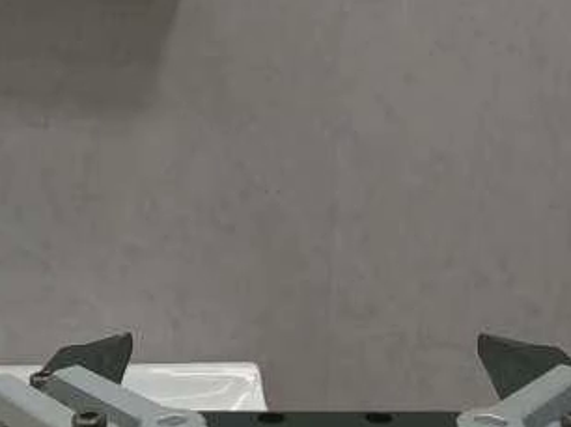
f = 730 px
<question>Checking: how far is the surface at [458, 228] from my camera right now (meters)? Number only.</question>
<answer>0.805</answer>
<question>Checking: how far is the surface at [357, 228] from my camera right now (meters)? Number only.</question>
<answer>0.775</answer>
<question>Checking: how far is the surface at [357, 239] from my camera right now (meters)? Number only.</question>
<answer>0.776</answer>
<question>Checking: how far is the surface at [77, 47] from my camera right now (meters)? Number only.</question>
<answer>0.692</answer>
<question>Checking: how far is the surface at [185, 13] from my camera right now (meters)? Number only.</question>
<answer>0.717</answer>
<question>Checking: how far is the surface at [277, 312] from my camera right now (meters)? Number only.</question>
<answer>0.757</answer>
